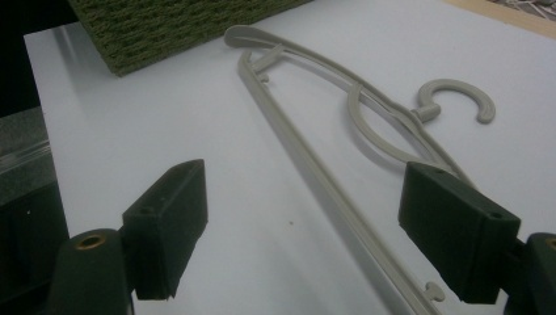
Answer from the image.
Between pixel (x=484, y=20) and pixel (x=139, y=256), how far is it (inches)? 17.7 inches
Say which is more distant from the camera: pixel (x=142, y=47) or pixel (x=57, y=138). pixel (x=142, y=47)
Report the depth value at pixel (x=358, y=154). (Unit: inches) 9.2 inches
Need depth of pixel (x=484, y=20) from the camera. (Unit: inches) 13.8 inches
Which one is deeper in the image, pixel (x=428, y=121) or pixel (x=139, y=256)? pixel (x=428, y=121)
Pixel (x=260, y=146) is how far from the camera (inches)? 9.6 inches
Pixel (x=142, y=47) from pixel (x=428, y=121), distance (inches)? 12.0 inches
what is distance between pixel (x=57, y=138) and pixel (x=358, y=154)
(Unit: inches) 10.9 inches
